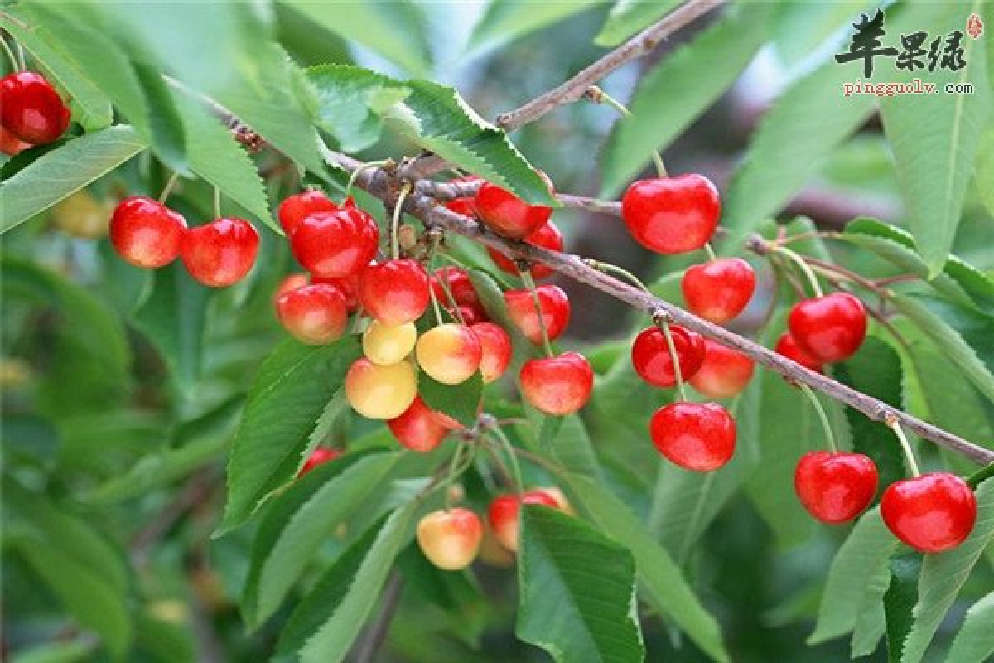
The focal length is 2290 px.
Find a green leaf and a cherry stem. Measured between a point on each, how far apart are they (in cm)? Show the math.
Green leaf: pixel (280, 421), depth ≈ 54.1 cm
Cherry stem: pixel (537, 309), depth ≈ 54.8 cm
Difference across the image ≈ 6.6 cm
Depth difference = 54.8 - 54.1 = 0.7 cm
Distance = √(difference across the image² + depth difference²) = √(6.6² + 0.7²) = 6.6 cm
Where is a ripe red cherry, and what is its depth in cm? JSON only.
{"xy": [671, 212], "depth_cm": 53.8}
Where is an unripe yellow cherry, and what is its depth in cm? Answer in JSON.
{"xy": [380, 388], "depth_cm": 53.4}
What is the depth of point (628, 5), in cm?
44.2
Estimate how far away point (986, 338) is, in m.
0.57
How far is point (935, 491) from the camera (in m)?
0.51
